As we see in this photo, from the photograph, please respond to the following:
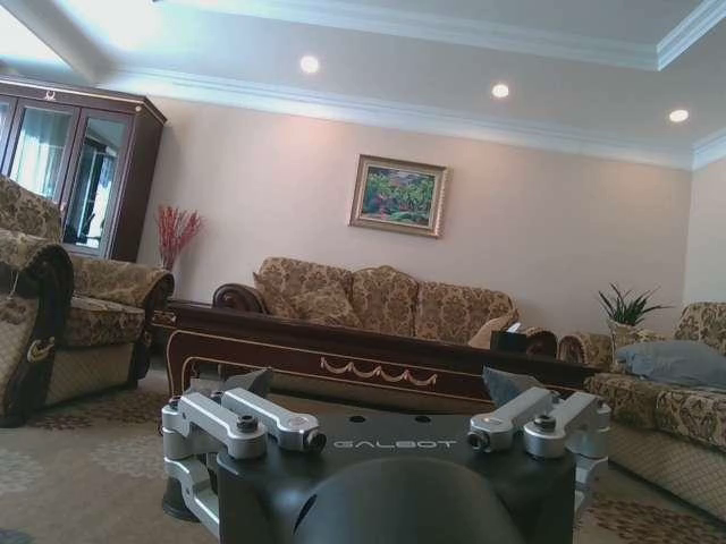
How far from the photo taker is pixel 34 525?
97.6 centimetres

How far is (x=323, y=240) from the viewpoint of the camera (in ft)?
12.859

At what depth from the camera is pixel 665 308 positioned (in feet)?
12.595

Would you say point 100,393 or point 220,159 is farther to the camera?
point 220,159

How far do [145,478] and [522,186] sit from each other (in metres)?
3.662

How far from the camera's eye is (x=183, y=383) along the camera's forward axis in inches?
68.28

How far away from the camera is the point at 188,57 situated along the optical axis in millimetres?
3756

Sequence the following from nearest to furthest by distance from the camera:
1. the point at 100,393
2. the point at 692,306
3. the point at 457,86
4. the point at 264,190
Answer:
1. the point at 100,393
2. the point at 692,306
3. the point at 457,86
4. the point at 264,190

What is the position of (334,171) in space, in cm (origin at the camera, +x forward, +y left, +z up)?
(398.2, 21.6, 92.7)

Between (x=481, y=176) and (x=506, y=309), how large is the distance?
1249 millimetres

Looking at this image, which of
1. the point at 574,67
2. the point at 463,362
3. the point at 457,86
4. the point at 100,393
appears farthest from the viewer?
the point at 457,86

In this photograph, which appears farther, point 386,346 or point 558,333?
point 558,333

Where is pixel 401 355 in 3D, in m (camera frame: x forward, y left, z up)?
(1.735, -0.167, -0.313)

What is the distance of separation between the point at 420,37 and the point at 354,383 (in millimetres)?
2495

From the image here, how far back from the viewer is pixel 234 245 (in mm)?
3916

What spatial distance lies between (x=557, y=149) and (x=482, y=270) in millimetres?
1318

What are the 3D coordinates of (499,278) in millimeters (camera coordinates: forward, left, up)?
(3878, -1234, -28)

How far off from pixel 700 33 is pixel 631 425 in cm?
237.0

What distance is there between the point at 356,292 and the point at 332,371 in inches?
73.07

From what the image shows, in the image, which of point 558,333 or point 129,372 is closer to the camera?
point 129,372

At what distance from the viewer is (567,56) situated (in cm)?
301.3

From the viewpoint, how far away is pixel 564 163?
3.985 m

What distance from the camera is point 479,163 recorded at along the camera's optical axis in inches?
156.95
